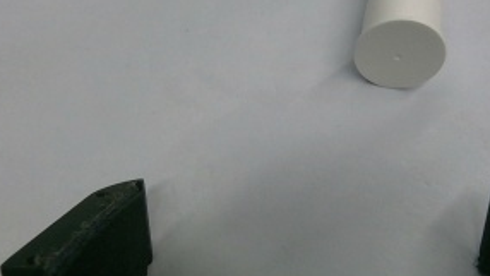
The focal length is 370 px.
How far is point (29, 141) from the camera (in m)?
0.119
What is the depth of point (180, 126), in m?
0.121
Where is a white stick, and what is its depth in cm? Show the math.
Position in the image: (401, 35)
Endpoints: (362, 27), (441, 27)
Apparent size = 441 - 362 = 79 px
Actual size ≈ 2.2 cm
Depth = focal length * actual size / apparent size = 370 * 2.2 / 79 = 10.3 cm
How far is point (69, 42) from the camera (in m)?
0.139
